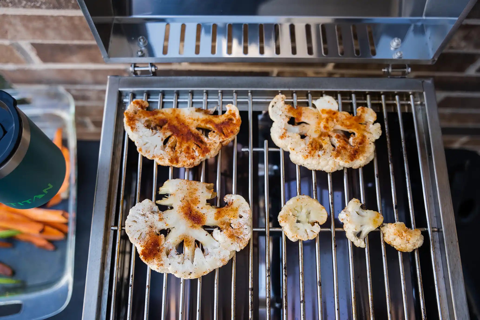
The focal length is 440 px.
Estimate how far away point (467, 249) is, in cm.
66.4
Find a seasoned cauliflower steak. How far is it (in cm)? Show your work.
Pixel: (188, 229)
Edges: (127, 233), (250, 224)
Size in the image = sqrt((250 - 127)^2 + (233 - 224)^2) = 123 px
Physical size: about 15.8 cm
Depth = focal length * physical size / size in the image = 440 * 15.8 / 123 = 56.5 cm
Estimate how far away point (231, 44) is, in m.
0.628
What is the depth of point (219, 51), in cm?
62.3
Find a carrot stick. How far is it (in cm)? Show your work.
Pixel: (35, 241)
Edges: (17, 234), (54, 247)
Size in the image = sqrt((54 - 17)^2 + (247 - 234)^2) = 39 px
Physical size: about 5.8 cm
Depth = focal length * physical size / size in the image = 440 * 5.8 / 39 = 65.4 cm
